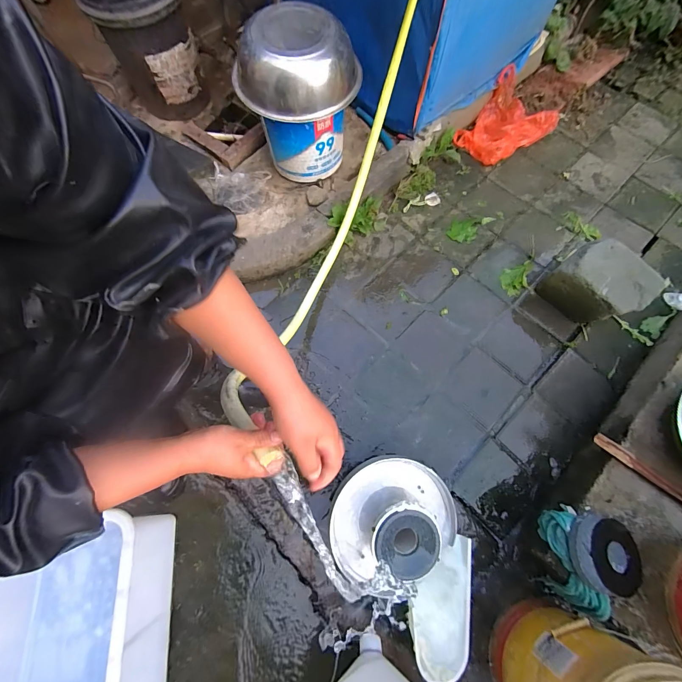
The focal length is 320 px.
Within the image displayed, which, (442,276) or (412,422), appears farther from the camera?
(442,276)

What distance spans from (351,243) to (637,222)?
98.7 cm

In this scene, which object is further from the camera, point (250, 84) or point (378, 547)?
point (250, 84)

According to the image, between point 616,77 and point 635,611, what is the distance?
1.96m

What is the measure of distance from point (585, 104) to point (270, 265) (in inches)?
56.24

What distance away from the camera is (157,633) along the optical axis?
655 mm

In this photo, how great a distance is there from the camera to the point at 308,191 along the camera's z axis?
107.7 cm

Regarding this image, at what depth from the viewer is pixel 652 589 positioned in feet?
2.08

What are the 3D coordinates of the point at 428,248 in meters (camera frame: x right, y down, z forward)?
(0.293, -0.311, 1.074)

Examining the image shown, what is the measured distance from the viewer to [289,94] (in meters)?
0.83

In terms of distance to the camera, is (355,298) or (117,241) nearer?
(117,241)

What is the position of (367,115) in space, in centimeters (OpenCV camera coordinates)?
(9.5, -80.9, 115.4)

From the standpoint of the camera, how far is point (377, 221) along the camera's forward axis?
108.6 cm

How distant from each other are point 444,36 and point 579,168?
2.305ft

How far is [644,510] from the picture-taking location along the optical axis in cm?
70.2

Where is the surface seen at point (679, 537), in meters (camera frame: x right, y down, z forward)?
(0.723, 0.421, 0.680)

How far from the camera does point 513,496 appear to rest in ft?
2.75

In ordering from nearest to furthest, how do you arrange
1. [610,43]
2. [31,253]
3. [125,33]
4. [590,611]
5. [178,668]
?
[31,253]
[590,611]
[178,668]
[125,33]
[610,43]

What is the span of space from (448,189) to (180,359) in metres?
1.04

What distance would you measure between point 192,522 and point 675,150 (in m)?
2.09

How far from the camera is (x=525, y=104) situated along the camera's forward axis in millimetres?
1275

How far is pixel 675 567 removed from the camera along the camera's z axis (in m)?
0.64

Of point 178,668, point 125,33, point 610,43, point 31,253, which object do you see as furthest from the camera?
point 610,43
